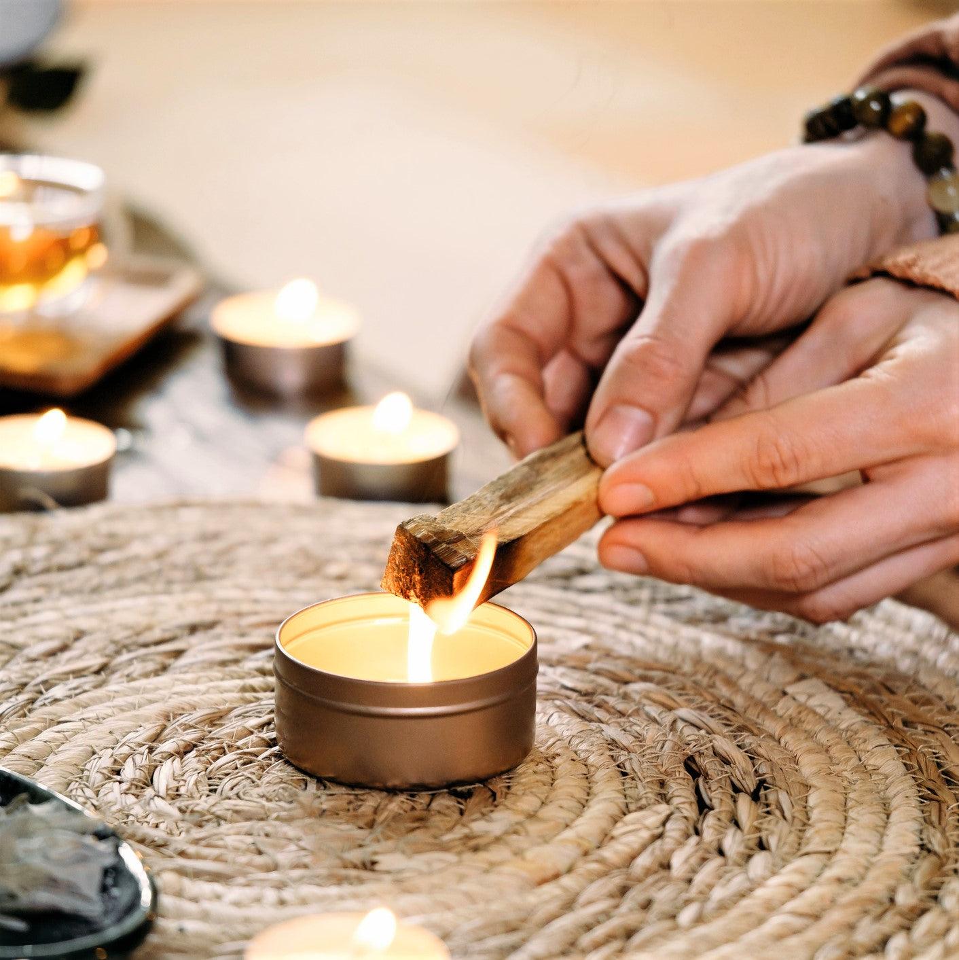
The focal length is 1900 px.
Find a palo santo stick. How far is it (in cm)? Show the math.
Position in the image: (505, 510)
Opposite edges: (384, 588), (601, 469)
Apparent span = sqrt((601 - 384)^2 + (588 - 469)^2) = 247 px
True span: about 6.0 cm
Distance from the camera = focal length * true span / apparent span = 1900 * 6.0 / 247 = 46.2 cm
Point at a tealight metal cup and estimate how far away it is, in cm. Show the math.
Position in the image: (402, 710)
Opposite edges: (276, 701), (533, 718)
Apparent span = sqrt((533 - 276)^2 + (718 - 701)^2) = 258 px
True span: about 5.8 cm
Distance from the camera = focal length * true span / apparent span = 1900 * 5.8 / 258 = 42.7 cm
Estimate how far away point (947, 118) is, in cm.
63.7
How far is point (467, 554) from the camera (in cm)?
43.4
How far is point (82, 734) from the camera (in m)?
0.450
